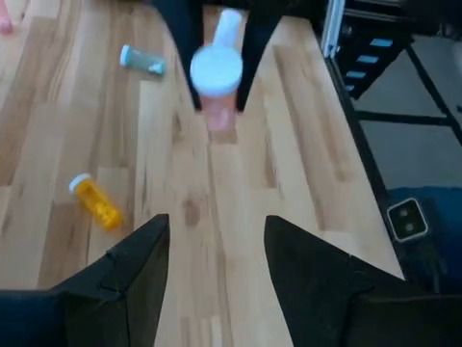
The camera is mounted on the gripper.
measured fingertip distance to the orange bottle: 0.244 m.
